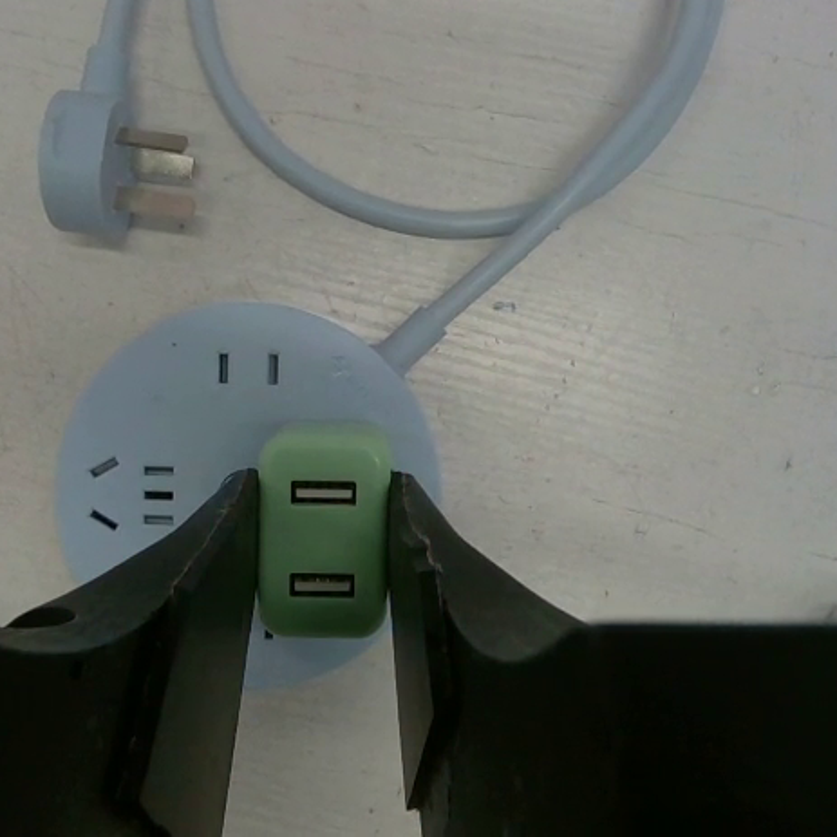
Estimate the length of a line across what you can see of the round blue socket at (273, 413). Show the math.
Real size ≈ 9.2 cm
Edges: (59, 463), (406, 383)
Size in pixels = √((406 − 59)² + (463 − 383)²) = 356 px
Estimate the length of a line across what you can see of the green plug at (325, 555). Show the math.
Real size ≈ 4.2 cm
Edges: (325, 423), (325, 637)
Size in pixels = 637 − 423 = 214 px
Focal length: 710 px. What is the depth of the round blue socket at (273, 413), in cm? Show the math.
Distance from the camera = focal length × real size ÷ size in pixels = 710 × 9.2 ÷ 356 = 18.3 cm
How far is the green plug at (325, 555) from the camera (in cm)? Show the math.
Distance from the camera = focal length × real size ÷ size in pixels = 710 × 4.2 ÷ 214 = 13.9 cm
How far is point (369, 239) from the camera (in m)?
0.206
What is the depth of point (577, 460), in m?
0.209
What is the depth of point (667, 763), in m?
0.030
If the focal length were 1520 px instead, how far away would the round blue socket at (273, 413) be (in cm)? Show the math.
Distance from the camera = focal length × real size ÷ size in pixels = 1520 × 9.2 ÷ 356 = 39.3 cm
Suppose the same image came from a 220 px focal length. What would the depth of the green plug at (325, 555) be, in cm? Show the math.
Distance from the camera = focal length × real size ÷ size in pixels = 220 × 4.2 ÷ 214 = 4.3 cm
